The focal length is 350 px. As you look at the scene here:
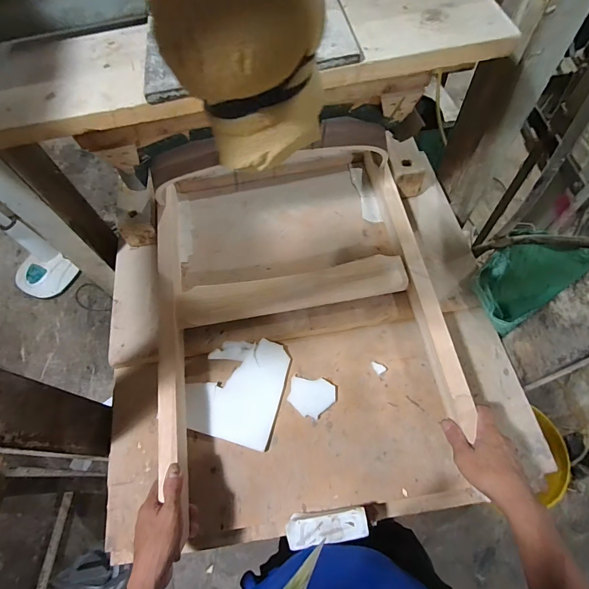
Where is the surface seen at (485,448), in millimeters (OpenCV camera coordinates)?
(268, 218, 481)

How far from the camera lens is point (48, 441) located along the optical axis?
50.5cm

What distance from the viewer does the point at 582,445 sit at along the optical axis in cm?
131.2

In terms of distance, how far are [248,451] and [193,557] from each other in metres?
0.964

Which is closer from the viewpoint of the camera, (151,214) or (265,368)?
(265,368)

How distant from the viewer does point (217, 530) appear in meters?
0.542

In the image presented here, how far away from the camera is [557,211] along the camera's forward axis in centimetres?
95.2

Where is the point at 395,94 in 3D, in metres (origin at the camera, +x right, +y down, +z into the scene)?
(0.159, -0.313, 0.562)

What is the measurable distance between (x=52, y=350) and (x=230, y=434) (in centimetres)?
148.2

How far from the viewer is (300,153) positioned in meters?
0.846

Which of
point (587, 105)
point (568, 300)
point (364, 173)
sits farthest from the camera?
point (364, 173)

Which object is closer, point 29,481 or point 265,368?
point 265,368

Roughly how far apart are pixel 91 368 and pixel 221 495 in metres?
1.304

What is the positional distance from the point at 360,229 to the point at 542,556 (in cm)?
60.3

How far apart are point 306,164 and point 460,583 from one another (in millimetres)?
1447

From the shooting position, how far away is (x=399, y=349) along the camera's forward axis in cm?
67.9

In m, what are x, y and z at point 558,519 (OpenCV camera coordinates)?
(0.942, 0.805, 1.212)

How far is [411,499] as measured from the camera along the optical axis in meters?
0.557

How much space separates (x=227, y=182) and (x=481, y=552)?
144.2 cm

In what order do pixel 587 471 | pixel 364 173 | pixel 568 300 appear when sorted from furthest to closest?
1. pixel 587 471
2. pixel 364 173
3. pixel 568 300

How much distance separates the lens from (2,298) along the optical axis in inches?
69.68

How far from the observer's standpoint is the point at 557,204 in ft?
3.114
